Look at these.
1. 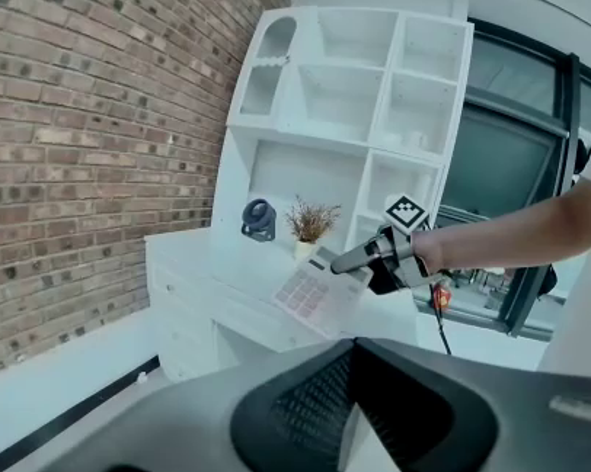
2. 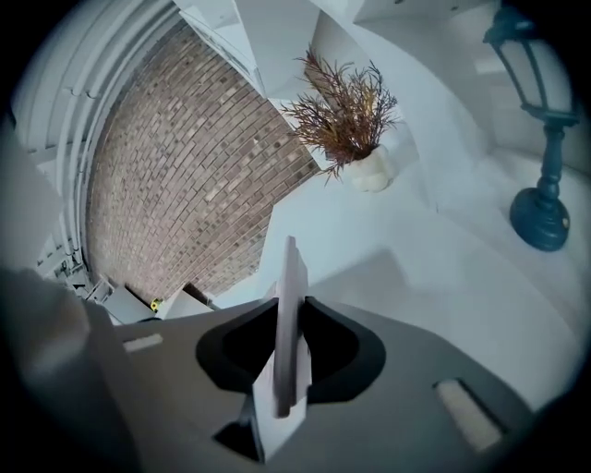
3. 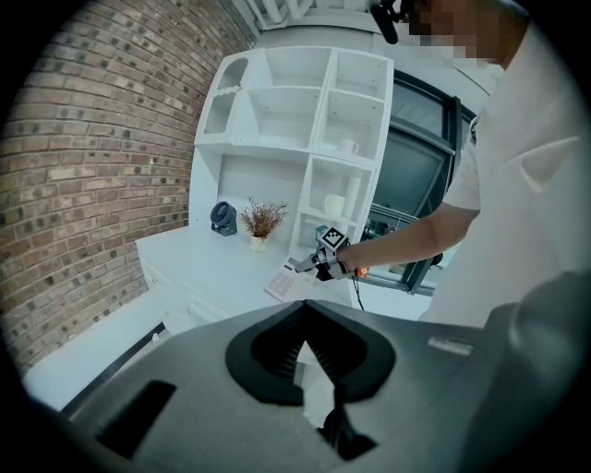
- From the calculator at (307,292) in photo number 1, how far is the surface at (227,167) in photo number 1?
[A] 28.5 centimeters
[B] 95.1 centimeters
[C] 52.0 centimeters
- [B]
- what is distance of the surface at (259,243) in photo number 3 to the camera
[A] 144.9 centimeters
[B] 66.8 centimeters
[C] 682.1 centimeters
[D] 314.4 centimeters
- [B]
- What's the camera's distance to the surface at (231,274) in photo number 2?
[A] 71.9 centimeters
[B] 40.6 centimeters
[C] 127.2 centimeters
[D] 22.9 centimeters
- [C]
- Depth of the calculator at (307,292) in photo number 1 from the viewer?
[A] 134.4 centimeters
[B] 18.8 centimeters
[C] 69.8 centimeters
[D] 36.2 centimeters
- [D]
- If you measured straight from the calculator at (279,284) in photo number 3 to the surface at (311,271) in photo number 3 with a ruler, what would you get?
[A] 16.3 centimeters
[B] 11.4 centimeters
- [B]
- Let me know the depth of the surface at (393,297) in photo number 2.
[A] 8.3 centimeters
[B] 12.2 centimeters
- [B]
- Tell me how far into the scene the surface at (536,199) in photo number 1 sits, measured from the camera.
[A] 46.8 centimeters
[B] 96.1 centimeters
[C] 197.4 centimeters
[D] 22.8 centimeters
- [B]
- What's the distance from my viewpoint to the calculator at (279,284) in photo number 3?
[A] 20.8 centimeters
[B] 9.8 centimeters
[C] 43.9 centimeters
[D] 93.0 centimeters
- [C]
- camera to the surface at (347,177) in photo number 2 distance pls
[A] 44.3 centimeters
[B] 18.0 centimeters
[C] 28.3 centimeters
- [A]
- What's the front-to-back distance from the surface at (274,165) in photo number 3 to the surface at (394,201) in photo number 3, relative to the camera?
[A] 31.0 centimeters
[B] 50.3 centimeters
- [A]
